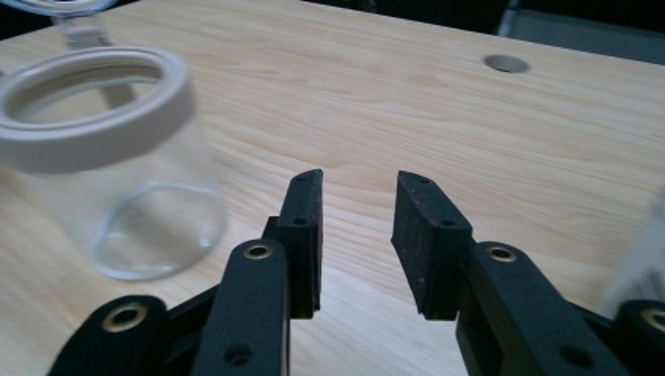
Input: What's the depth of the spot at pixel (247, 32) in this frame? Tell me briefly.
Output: It's about 17.3 inches away.
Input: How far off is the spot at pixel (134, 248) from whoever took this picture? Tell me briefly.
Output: I'd estimate 7.3 inches.
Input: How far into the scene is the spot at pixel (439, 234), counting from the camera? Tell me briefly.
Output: Its depth is about 2.9 inches.
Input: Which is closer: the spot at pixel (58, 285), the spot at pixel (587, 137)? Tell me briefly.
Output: The closer one is the spot at pixel (58, 285).
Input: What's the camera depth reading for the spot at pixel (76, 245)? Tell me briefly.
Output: It's 7.4 inches away.
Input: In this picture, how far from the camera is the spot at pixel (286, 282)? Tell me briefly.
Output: Estimated at 2.6 inches.
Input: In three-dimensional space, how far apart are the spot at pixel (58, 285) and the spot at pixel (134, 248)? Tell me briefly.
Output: About 1.5 inches apart.
